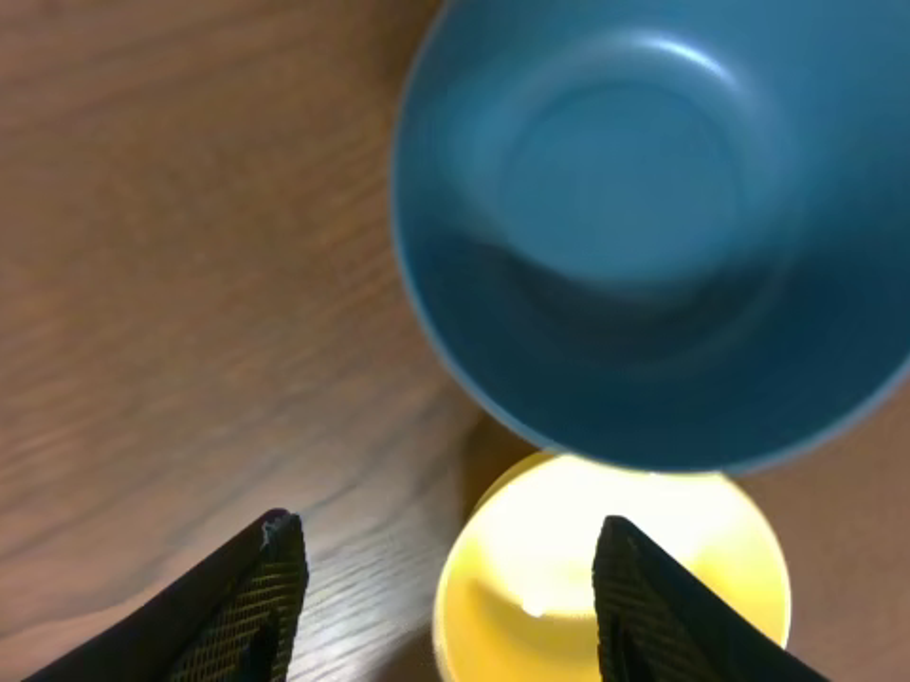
Q1. gripper axis vs the blue bowl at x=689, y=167: inside 2 inches? True or false?
A1. false

Q2. Is the yellow cup within a radius of 12 inches around the gripper fingertips? True or false?
A2. true

Q3. Ignoring left-right and up-down, how far ahead of the fingers along the gripper's pointing direction is the blue bowl? Roughly is fine. Write numbers in words.
A3. seven inches

